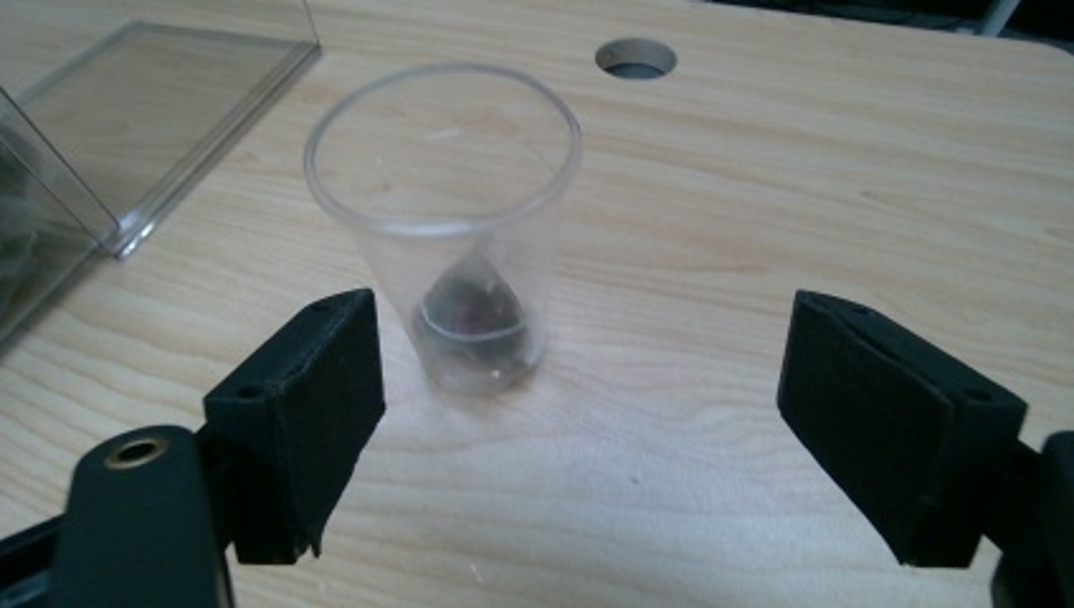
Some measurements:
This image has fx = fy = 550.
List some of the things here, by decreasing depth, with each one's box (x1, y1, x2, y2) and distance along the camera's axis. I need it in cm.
- clear acrylic box: [0, 0, 319, 339], 26.7 cm
- clear plastic cup: [304, 63, 583, 393], 18.0 cm

